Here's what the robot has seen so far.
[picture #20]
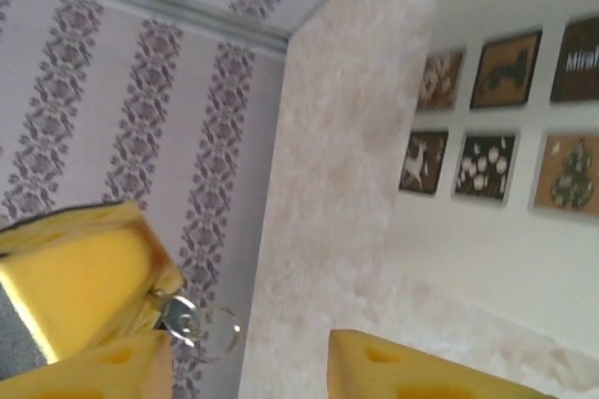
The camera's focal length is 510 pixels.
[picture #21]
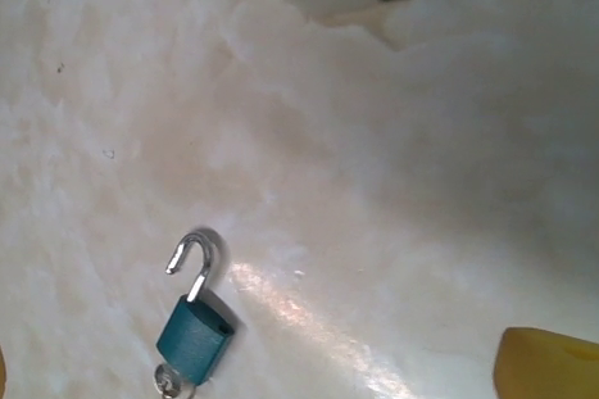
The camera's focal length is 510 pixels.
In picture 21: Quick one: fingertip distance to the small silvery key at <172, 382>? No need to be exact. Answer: The gap from the gripper tips to the small silvery key at <172, 382> is around 12 centimeters.
